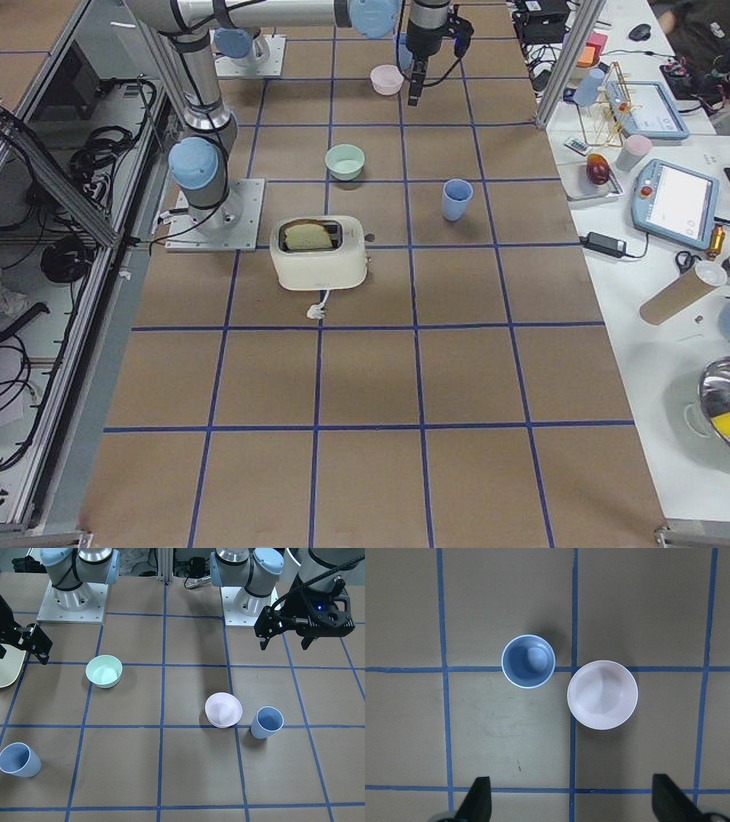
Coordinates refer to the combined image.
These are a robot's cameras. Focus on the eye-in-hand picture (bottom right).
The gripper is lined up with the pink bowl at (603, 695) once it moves 8 cm right and 0 cm up.
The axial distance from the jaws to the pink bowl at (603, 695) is 33 cm.
